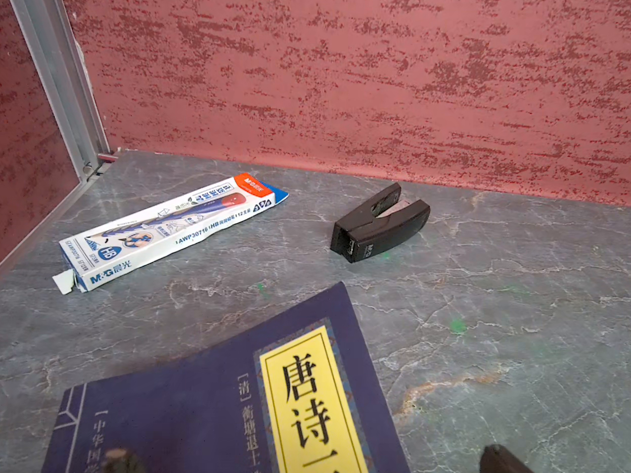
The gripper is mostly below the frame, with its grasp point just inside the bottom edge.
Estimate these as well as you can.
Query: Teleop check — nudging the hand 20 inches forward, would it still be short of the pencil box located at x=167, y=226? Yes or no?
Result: no
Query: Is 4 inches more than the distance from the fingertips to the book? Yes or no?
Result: yes
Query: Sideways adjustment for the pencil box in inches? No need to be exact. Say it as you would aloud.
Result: five inches to the left
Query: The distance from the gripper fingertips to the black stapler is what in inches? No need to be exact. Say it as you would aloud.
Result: nine inches
